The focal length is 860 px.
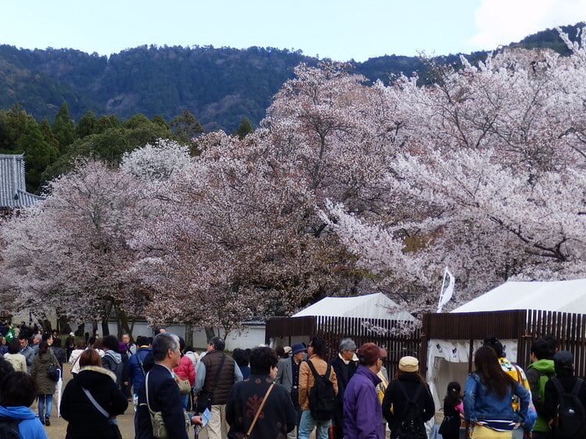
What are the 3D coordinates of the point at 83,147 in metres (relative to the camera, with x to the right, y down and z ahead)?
(-13.91, -4.76, 56.07)

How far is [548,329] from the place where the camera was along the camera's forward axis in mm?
9738

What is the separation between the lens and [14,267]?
38837mm

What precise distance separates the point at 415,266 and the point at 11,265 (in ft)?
91.5

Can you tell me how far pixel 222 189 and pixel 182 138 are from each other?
3871 cm

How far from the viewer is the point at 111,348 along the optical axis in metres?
11.1

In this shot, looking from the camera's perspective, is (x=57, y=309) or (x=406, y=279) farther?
(x=57, y=309)

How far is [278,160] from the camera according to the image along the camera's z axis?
2351cm

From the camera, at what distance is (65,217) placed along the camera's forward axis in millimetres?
34237

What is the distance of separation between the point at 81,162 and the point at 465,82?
32848mm

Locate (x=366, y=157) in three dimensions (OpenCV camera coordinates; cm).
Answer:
(190, -162, 2234)

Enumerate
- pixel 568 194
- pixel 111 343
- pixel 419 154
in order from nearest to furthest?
pixel 111 343 < pixel 568 194 < pixel 419 154

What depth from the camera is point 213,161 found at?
79.2 feet

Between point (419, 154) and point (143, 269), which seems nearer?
point (419, 154)

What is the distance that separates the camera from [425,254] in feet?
54.1

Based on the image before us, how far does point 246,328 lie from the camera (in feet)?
97.6

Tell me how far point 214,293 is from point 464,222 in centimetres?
866

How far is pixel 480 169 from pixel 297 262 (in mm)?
6822

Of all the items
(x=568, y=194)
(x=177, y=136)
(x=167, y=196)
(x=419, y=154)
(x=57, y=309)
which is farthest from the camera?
(x=177, y=136)

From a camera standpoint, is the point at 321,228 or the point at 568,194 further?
the point at 321,228

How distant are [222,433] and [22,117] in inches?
2405

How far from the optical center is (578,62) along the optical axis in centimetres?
1870

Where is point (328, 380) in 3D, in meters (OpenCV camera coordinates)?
(0.39, 1.77, 9.48)
